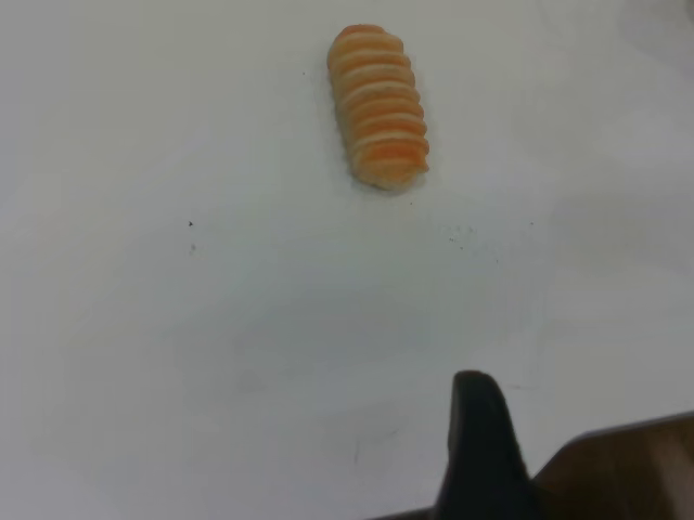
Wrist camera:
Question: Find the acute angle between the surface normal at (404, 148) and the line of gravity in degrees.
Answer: 23

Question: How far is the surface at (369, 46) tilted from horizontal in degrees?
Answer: 8

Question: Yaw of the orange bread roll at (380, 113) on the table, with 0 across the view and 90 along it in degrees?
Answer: 81

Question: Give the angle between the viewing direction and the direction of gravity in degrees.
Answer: 27

